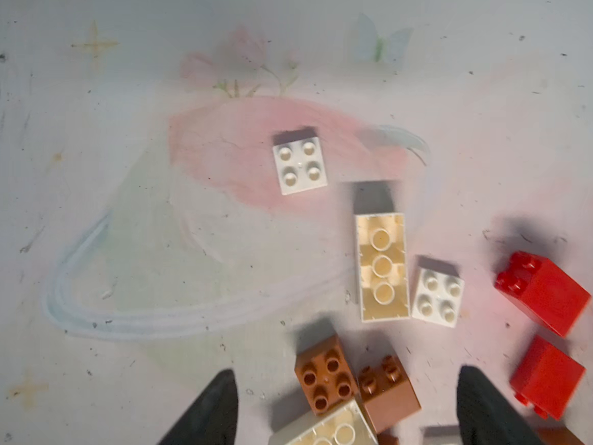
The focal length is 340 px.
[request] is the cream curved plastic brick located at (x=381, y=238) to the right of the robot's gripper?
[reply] yes
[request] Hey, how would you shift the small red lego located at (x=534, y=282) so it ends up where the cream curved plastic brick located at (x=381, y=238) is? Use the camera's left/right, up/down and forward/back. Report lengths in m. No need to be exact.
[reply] left by 0.10, up by 0.03 and forward by 0.00
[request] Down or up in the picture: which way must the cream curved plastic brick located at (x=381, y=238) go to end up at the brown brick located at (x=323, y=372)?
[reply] down
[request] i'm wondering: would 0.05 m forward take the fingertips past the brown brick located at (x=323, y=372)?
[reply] no
